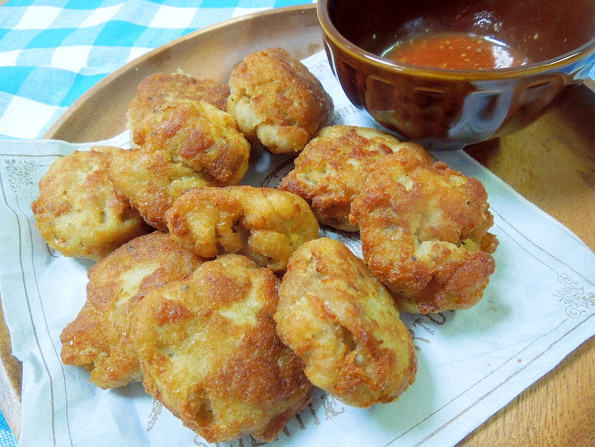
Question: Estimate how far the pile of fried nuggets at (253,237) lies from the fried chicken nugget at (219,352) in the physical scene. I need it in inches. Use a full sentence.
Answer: As the crow flies, the fried chicken nugget at (219,352) to the pile of fried nuggets at (253,237) is 1.7 inches.

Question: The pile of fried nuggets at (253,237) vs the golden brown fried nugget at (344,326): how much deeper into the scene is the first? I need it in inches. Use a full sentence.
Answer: The pile of fried nuggets at (253,237) sits deeper in the scene than the golden brown fried nugget at (344,326), by 1.6 inches.

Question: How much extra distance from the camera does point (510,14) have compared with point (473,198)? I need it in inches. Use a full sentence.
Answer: Seen from the camera, point (510,14) lies further off than point (473,198) by about 2.8 inches.

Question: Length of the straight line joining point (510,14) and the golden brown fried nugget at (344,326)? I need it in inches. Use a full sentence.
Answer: A string stretched from point (510,14) to the golden brown fried nugget at (344,326) would measure 7.6 inches.

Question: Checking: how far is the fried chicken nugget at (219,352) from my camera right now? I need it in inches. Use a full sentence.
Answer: From where the picture was taken, the fried chicken nugget at (219,352) is about 6.9 inches away.

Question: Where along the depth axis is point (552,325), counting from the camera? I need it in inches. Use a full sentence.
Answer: The z-distance from the camera to point (552,325) is 7.9 inches.

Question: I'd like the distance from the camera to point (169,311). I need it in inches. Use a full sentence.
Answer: Along the camera's viewing axis, point (169,311) is 6.9 inches out.

